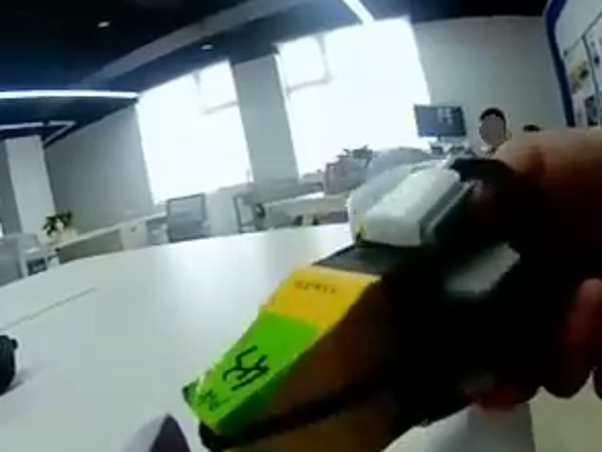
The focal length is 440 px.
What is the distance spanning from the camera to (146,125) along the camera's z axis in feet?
18.930

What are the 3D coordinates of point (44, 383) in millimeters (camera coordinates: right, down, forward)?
(-187, 108, 259)

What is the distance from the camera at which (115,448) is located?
0.169m

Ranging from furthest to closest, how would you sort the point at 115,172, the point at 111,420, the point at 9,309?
the point at 115,172 → the point at 9,309 → the point at 111,420

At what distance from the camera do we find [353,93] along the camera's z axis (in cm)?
474.7

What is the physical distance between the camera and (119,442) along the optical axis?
175mm

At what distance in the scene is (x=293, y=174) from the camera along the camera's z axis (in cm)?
500.9

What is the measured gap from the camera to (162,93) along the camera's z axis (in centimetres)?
565.4

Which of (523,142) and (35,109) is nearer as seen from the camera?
(523,142)

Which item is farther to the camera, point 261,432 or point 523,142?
point 523,142

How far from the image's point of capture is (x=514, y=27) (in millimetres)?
3974

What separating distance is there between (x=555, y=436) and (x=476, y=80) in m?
3.962

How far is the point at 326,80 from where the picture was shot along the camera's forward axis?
15.822 feet

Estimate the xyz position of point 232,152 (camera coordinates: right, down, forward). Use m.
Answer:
(-0.825, -0.936, 5.326)

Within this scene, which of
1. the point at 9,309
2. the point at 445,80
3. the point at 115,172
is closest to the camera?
the point at 9,309

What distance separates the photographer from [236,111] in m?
5.280

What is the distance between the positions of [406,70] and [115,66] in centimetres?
332.4

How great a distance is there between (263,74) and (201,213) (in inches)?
77.20

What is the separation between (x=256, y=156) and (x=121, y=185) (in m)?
2.178

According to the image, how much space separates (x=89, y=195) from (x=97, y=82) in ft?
6.511

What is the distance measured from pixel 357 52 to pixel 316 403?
200.10 inches

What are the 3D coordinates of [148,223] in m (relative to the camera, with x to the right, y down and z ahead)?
(-1.603, -0.058, 4.409)
